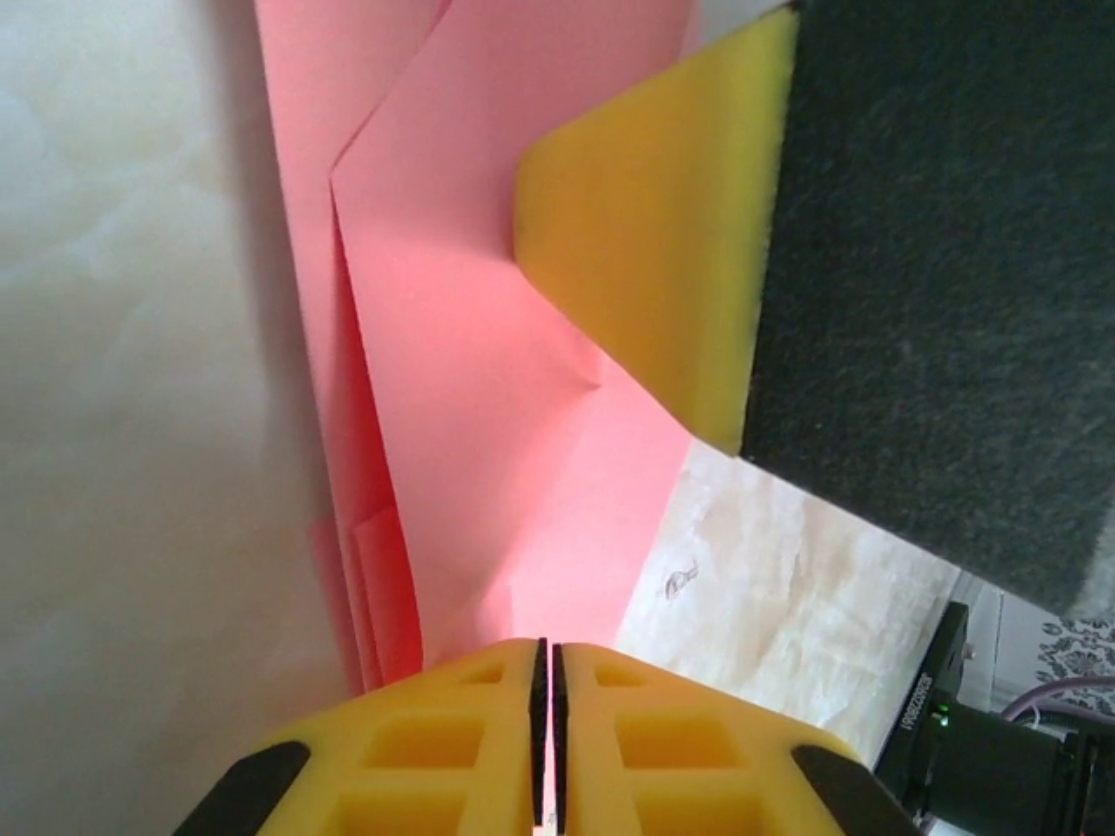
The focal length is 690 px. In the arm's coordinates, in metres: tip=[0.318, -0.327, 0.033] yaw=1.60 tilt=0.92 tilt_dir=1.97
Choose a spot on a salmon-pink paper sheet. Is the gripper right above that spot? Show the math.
Salmon-pink paper sheet: pixel (506, 465)
Going straight down, the gripper lands at: (473, 639)
Offset right in the picture: about 0.006 m
Offset up in the picture: about 0.027 m
Picture right, in the arm's axes = (cos(yaw), sin(yaw)) = (cos(1.60), sin(1.60)) = (-0.029, 1.000)
Picture up, in the arm's axes = (-sin(yaw), cos(yaw)) = (-1.000, -0.029)
Move = offset right * picture right + offset up * picture up = 0.006 * (-0.029, 1.000) + 0.027 * (-1.000, -0.029) = (-0.027, 0.005) m
Target = tip + move = (0.318, -0.327) + (-0.027, 0.005) = (0.291, -0.322) m
Length of the move = sqrt((-0.027)^2 + 0.005^2) = 0.027 m
Lined up (within 0.02 m)? 0.027 >= 0.02, so no
